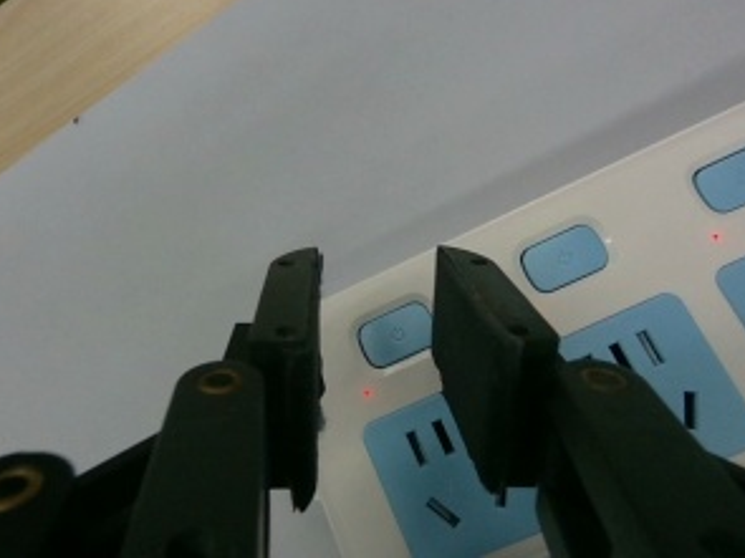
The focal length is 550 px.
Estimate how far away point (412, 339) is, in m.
0.13
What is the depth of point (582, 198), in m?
0.13
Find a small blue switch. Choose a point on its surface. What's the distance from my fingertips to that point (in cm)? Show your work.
Where the fingertips would meet: pixel (380, 291), depth ≈ 11.4 cm
Small blue switch: pixel (395, 334), depth ≈ 13.0 cm
Forward = object depth - fingertip depth = 13.0 - 11.4 = 1.6 cm
Right of the fingertips ≈ 0.5 cm
Down from the fingertips ≈ 1.1 cm
Straight-line distance = √(forward² + right² + down²) = √(1.6² + 0.5² + 1.1²) = 2.0 cm
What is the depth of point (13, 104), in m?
0.24
